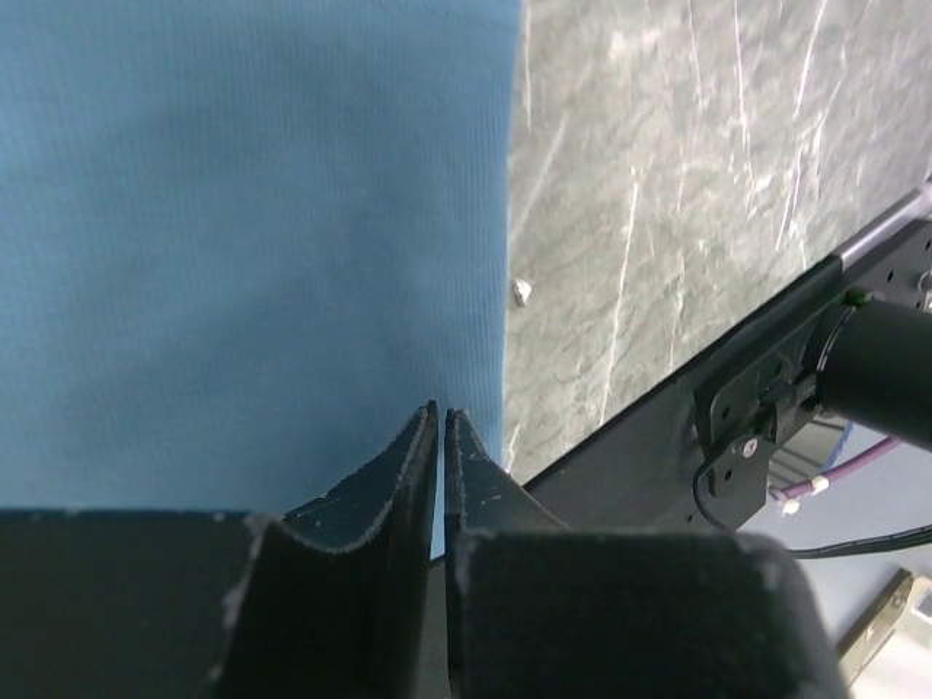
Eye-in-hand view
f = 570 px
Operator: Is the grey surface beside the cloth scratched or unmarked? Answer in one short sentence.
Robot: The grey surface is scratched.
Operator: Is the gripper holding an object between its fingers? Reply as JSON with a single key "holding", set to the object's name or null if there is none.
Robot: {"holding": null}
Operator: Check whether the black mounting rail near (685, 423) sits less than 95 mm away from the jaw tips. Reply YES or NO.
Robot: NO
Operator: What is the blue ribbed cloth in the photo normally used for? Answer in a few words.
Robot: Wiping or drying things
